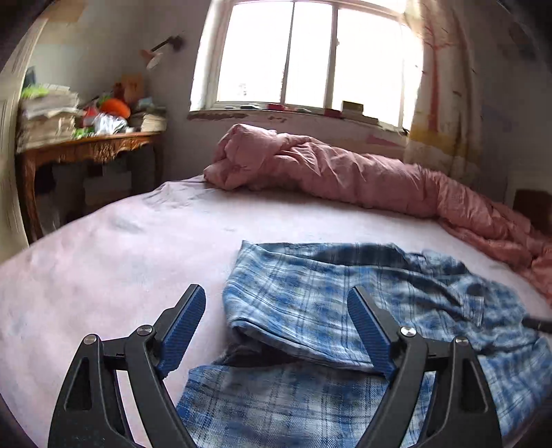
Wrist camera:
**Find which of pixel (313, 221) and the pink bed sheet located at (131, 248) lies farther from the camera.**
pixel (313, 221)

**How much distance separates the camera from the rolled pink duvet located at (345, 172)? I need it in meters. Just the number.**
0.693

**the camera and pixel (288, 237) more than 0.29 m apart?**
yes

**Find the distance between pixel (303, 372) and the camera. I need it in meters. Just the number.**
0.135

